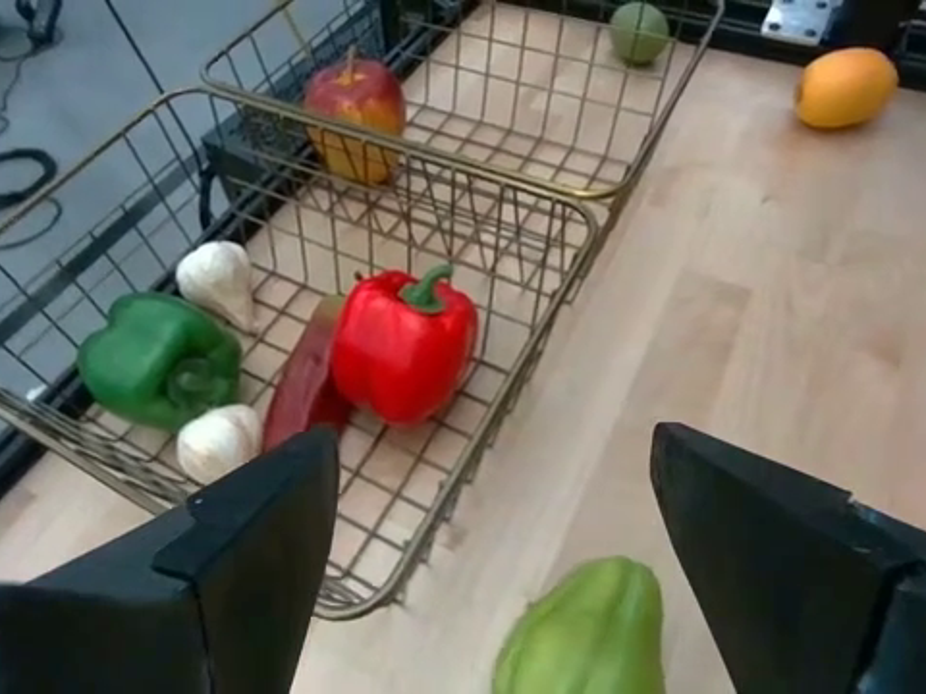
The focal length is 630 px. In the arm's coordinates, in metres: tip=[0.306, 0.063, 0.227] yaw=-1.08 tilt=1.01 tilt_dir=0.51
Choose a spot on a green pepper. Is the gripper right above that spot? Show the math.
Green pepper: at (159, 357)
Going straight down, the gripper lands: below the picture
Error right in the picture ≈ -0.165 m
Error up in the picture ≈ 0.151 m
Picture right, in the arm's axes = (cos(yaw), sin(yaw)) = (cos(-1.08), sin(-1.08)) = (0.471, -0.882)
Picture up, in the arm's axes = (-sin(yaw), cos(yaw)) = (0.882, 0.471)
Move = error right × picture right + error up × picture up = -0.165 × (0.471, -0.882) + 0.151 × (0.882, 0.471) = (0.055, 0.217) m
Target = tip + move = (0.306, 0.063) + (0.055, 0.217) = (0.361, 0.280) m
Length of the move = √(0.055² + 0.217²) = 0.224 m
Lined up (within 0.02 m)? 0.224 ≥ 0.02, so no
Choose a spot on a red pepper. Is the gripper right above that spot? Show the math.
Red pepper: at (402, 347)
Going straight down, the gripper lands: below the picture
Error right in the picture ≈ -0.035 m
Error up in the picture ≈ 0.150 m
Picture right, in the arm's axes = (cos(yaw), sin(yaw)) = (cos(-1.08), sin(-1.08)) = (0.471, -0.882)
Picture up, in the arm's axes = (-sin(yaw), cos(yaw)) = (0.882, 0.471)
Move = error right × picture right + error up × picture up = -0.035 × (0.471, -0.882) + 0.150 × (0.882, 0.471) = (0.116, 0.102) m
Target = tip + move = (0.306, 0.063) + (0.116, 0.102) = (0.422, 0.165) m
Length of the move = √(0.116² + 0.102²) = 0.154 m
Lined up (within 0.02 m)? 0.154 ≥ 0.02, so no
